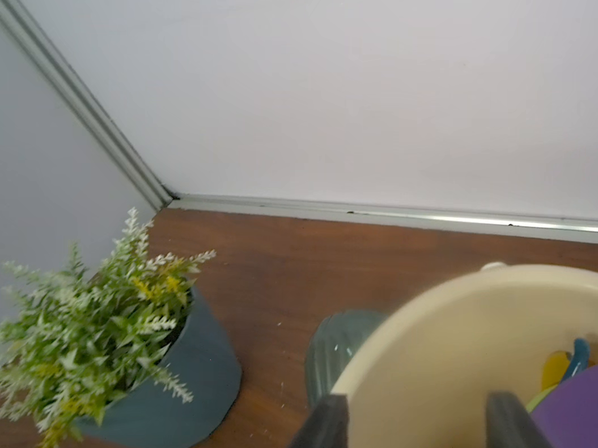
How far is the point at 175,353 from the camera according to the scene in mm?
374

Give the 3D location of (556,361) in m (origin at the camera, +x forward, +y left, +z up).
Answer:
(0.201, -0.151, -0.077)

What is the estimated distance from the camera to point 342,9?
1.255 feet

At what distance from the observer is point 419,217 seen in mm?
505

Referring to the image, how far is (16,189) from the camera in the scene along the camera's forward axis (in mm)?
686

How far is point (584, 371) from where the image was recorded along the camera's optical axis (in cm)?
17.9

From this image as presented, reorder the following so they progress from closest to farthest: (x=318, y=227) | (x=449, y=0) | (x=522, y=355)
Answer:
(x=522, y=355)
(x=449, y=0)
(x=318, y=227)

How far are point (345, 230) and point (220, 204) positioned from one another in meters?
0.26

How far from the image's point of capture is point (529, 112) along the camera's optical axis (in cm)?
34.5

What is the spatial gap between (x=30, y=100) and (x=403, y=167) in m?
0.57

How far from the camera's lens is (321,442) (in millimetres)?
80

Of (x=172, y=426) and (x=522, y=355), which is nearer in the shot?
(x=522, y=355)

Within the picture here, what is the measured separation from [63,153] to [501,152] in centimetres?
67.9

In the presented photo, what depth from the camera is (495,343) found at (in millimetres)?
216

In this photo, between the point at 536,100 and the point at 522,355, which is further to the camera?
the point at 536,100

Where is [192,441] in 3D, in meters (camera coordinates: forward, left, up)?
(0.433, 0.098, -0.201)

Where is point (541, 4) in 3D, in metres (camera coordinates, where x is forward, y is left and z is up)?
(0.282, -0.208, 0.179)

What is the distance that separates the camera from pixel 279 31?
43.8cm

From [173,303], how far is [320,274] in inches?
8.57

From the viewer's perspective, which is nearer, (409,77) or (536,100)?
(536,100)

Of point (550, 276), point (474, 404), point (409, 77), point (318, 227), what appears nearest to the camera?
point (550, 276)

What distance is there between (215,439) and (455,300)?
32.6 cm

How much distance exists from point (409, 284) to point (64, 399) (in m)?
0.33
